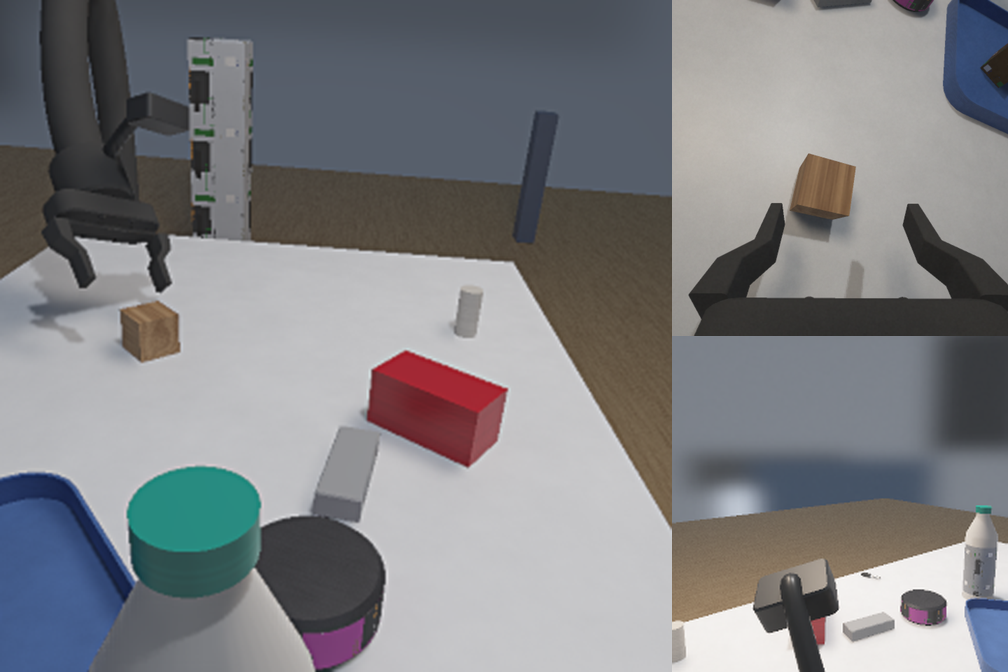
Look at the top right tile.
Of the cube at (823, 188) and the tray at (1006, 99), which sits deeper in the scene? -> the tray
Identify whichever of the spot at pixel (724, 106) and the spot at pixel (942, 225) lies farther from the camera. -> the spot at pixel (942, 225)
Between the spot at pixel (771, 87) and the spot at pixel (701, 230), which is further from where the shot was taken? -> the spot at pixel (771, 87)
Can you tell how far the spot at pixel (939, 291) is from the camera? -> 22.2 cm
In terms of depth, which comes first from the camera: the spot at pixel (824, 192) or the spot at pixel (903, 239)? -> the spot at pixel (824, 192)
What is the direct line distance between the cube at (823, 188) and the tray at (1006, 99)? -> 34.5 cm
